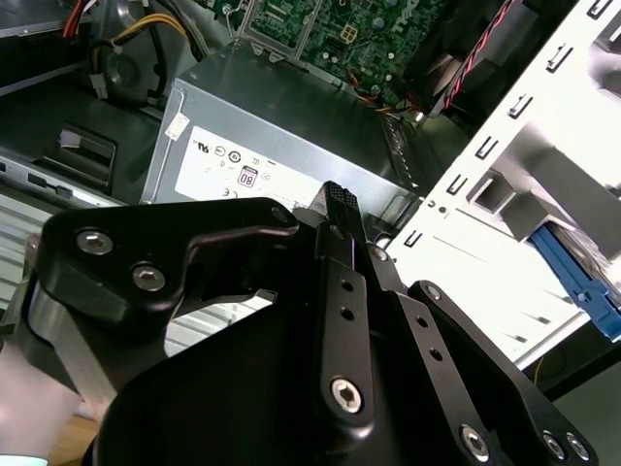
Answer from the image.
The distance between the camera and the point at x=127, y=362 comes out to 67 mm.
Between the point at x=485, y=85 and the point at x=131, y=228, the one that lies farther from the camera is the point at x=485, y=85.
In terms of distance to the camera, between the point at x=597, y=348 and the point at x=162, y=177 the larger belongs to the point at x=597, y=348.
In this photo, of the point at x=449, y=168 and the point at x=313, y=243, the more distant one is the point at x=449, y=168.
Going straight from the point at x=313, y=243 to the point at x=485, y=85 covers 123 mm.
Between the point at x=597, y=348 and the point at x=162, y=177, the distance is 2033 mm.
